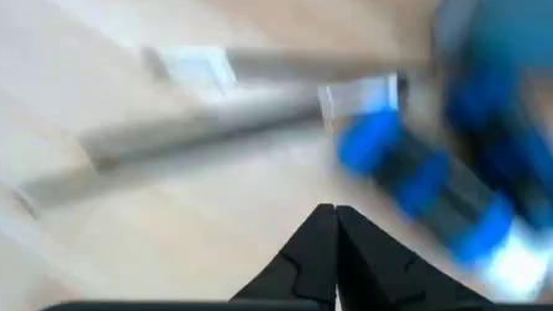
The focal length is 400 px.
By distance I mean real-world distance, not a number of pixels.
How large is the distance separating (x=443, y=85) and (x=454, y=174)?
6.0 centimetres

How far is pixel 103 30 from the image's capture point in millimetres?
192

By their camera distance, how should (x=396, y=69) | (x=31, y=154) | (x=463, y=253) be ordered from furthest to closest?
(x=396, y=69) → (x=31, y=154) → (x=463, y=253)

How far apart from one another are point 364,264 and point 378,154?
96 millimetres

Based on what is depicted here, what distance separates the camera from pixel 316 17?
8.03 inches

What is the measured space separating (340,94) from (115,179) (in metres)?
0.11

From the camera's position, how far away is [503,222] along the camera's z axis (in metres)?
0.16

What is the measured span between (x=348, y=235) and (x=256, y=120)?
4.50 inches

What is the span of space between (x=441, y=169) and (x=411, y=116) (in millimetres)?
44

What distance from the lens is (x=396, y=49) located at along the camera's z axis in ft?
0.67

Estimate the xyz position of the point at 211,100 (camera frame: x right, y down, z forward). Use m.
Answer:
(-0.030, -0.026, 0.190)

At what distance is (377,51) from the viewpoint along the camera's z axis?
20.4 centimetres

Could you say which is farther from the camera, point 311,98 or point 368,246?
point 311,98

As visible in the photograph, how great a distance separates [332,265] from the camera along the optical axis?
2.78 inches

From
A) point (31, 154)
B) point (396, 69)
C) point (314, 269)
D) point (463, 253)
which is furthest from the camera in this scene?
point (396, 69)

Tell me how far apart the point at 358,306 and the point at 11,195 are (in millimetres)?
160

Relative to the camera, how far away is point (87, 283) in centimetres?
17.0

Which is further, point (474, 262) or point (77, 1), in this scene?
point (77, 1)

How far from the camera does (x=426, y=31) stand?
0.21 m

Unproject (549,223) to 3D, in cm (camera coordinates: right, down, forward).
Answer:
(11.2, 2.8, 15.8)

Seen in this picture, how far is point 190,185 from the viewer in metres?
0.18

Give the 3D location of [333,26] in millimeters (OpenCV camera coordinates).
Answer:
(30, -66, 204)

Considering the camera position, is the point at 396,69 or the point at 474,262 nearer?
the point at 474,262
